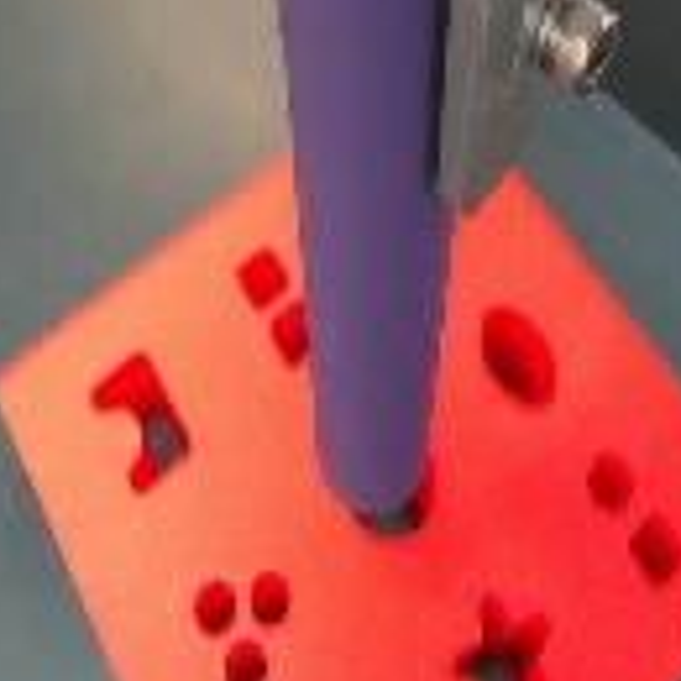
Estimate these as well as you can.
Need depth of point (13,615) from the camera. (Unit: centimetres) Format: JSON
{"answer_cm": 35.8}

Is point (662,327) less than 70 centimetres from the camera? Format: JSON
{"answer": true}

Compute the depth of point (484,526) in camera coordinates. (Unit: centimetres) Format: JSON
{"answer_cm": 32.3}

